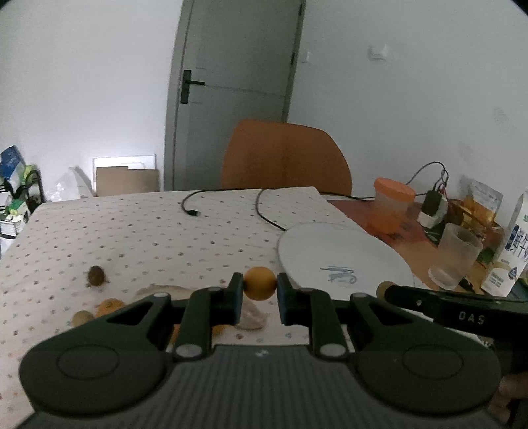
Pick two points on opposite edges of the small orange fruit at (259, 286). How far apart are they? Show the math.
Real size ~ 2.0 cm
Opposite edges: (259, 266), (260, 300)
Size in the image = sqrt((260 - 259)**2 + (300 - 266)**2) = 34 px
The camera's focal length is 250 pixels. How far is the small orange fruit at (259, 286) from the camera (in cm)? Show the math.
Depth = focal length * real size / size in the image = 250 * 2.0 / 34 = 14.7 cm
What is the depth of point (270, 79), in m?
1.53
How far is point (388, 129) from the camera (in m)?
0.93
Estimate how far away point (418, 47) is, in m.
0.67
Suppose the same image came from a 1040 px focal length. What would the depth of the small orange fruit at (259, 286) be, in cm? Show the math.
Depth = focal length * real size / size in the image = 1040 * 2.0 / 34 = 61.2 cm
